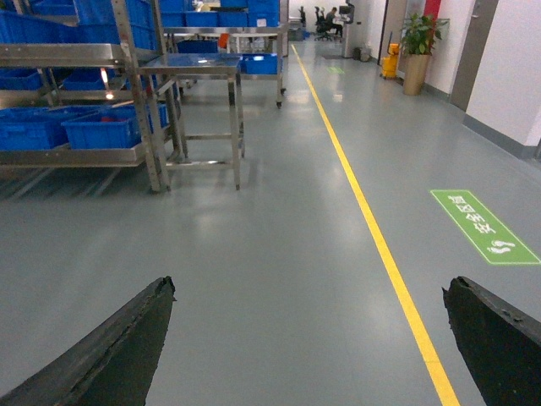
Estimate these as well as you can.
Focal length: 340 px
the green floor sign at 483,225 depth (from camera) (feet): 6
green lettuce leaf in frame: False
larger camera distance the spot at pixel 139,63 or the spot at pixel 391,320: spot at pixel 139,63
